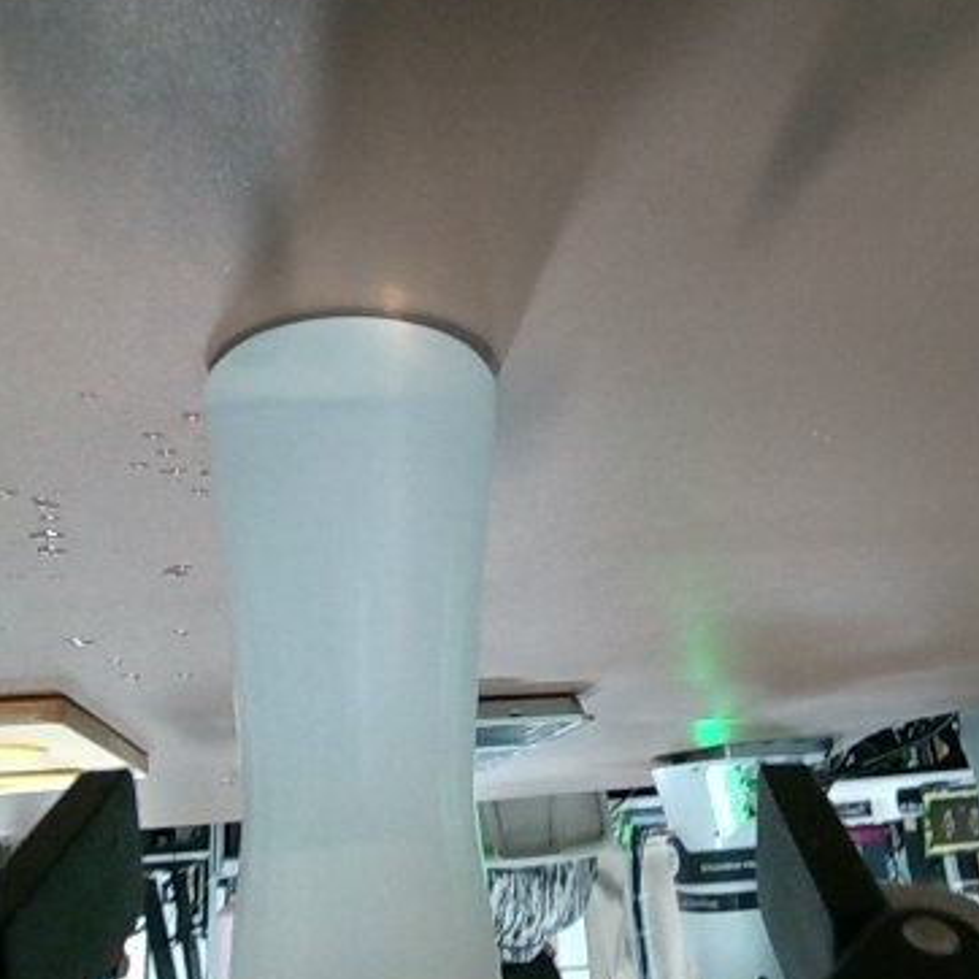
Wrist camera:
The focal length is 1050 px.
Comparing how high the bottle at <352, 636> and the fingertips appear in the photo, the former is higher.
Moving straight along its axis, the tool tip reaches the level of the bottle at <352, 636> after 56 millimetres.
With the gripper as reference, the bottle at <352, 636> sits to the left.
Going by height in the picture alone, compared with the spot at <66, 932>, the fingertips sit higher.
